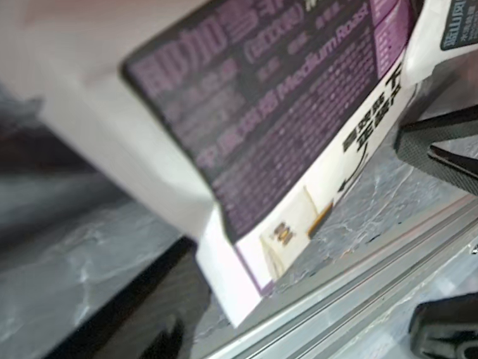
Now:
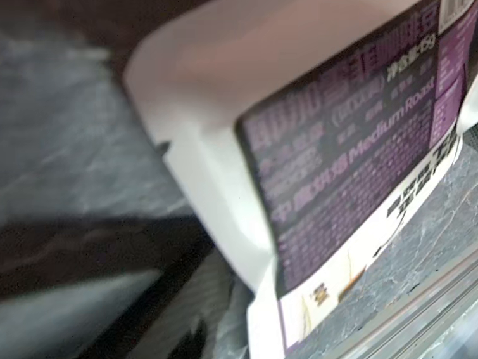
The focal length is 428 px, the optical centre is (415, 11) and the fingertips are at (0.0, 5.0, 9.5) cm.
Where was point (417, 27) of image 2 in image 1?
out of view
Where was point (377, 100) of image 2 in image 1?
[299, 31]
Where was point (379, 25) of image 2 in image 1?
out of view
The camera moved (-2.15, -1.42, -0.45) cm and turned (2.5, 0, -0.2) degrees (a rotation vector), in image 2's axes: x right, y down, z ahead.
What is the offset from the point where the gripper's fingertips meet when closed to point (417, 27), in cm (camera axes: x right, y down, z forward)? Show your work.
Match in image 1: out of view, so can't triangulate
Depth ≈ 10.4 cm
Right of the camera = (x - centre x) · depth / focal length = (417 - 415) · 10.4 / 428 = 0.0 cm
Down from the camera = (y - centre y) · depth / focal length = (27 - 11) · 10.4 / 428 = 0.4 cm
Offset = (right, down, depth) - fingertips = (0.0, 0.4, 10.4) - (0.0, 5.0, 9.5) = (0.0, -4.6, 0.9) cm
Is that point where the fingertips would close? no
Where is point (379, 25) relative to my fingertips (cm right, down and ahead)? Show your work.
Match in image 1: out of view, so can't triangulate
Depth ≈ 9.4 cm
Right of the camera = (x - centre x) · depth / focal length = (379 - 415) · 9.4 / 428 = -0.8 cm
Down from the camera = (y - centre y) · depth / focal length = (25 - 11) · 9.4 / 428 = 0.3 cm
Offset = (right, down, depth) - fingertips = (-0.8, 0.3, 9.4) - (0.0, 5.0, 9.5) = (-0.8, -4.7, -0.1) cm
Is that point where the fingertips would close? no
